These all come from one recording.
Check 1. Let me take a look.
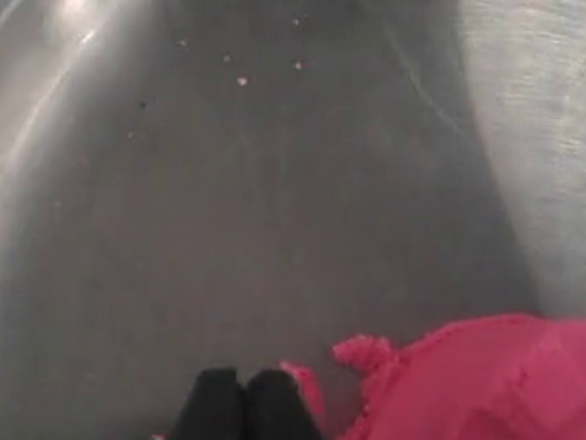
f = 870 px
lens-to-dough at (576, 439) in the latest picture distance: 5 inches
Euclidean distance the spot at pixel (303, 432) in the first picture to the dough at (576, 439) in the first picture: 2 inches
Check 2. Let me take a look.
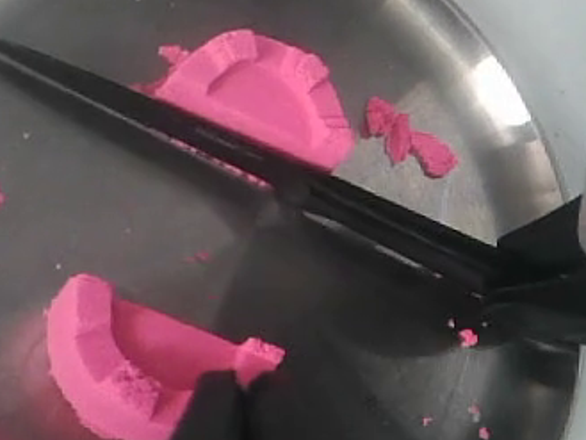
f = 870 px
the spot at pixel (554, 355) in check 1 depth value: 5 inches
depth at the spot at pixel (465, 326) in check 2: 13 inches
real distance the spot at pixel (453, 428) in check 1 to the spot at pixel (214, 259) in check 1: 2 inches
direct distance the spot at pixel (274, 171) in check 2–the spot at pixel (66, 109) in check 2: 3 inches
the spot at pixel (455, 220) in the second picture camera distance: 13 inches
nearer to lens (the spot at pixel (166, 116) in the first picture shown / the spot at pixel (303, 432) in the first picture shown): the spot at pixel (303, 432) in the first picture shown
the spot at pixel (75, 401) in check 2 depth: 10 inches
